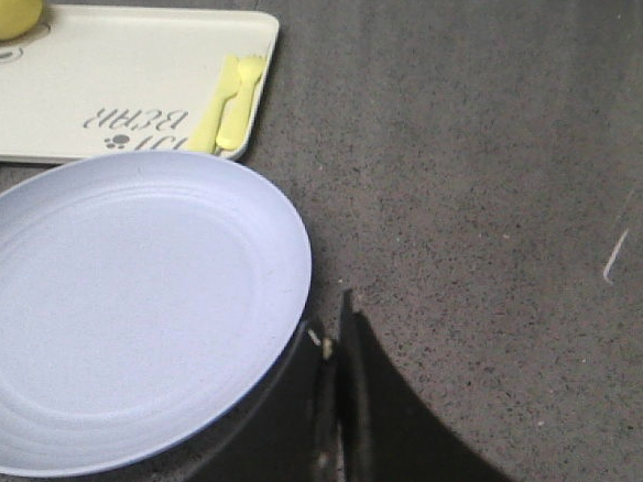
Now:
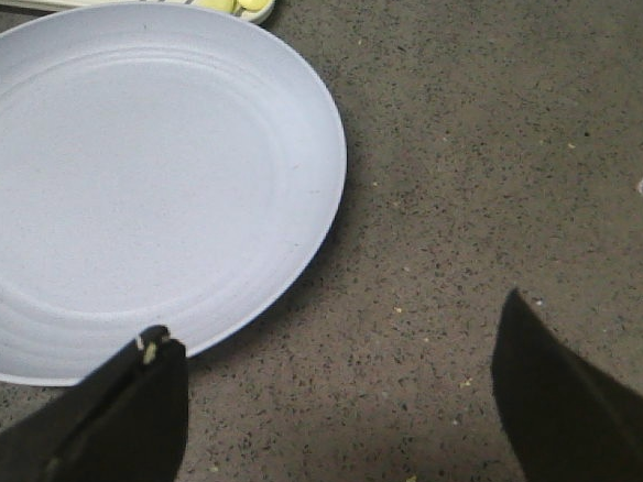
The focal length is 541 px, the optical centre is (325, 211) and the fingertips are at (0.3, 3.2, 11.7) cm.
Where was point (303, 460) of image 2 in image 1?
out of view
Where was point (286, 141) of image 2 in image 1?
[262, 252]
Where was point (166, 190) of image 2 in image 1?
[159, 302]
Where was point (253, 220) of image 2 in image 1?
[235, 321]
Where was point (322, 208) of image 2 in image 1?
[294, 305]
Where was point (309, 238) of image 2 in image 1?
[283, 331]
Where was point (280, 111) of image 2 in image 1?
[255, 228]
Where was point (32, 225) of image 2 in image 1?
[40, 342]
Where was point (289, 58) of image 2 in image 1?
[261, 186]
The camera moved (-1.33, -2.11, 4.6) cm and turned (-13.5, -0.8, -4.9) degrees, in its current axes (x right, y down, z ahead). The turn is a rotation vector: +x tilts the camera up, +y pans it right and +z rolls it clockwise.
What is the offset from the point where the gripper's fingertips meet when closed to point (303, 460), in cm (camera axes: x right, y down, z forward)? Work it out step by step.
Match in image 1: out of view, so can't triangulate
Depth by eye ≈ 22.1 cm
Right of the camera = (x − centre x) × depth / focal length = (303 − 325) × 22.1 / 541 = -0.9 cm
Down from the camera = (y − centre y) × depth / focal length = (460 − 211) × 22.1 / 541 = 10.2 cm
From the fingertips = (right, down, depth) − fingertips = (-0.9, 10.2, 22.1) − (0.3, 3.2, 11.7) = (-1.2, 7.0, 10.4) cm
Would closing now pinch that exact spot? no
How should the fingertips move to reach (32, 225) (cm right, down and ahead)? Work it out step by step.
Match in image 1: (40, 342)
Lens distortion: small
With the camera's turn undone = (40, 342) rotated by (13.5, 0.8, 4.9) degrees = (52, 188)
Shift in y = 188 − 225 = -37 px
Pixels from centre = 188 − 211 = -23 px
Depth = (focal length × move down − pixels from centre × move ahead) / shift = (541 × (-2.11) − (-23) × 4.6) / (-37) = (-1141.51 − (-105.8)) / (-37) = -1035.71 / (-37) = 28.0 cm
Right of the camera ≈ -15.0 cm
Down from the camera ≈ 0.7 cm
From the fingertips = (right, down, depth) − fingertips = (-15.0, 0.7, 28.0) − (0.3, 3.2, 11.7) = (-15.3, -2.5, 16.3) cm
Would closing now pinch that exact spot? no
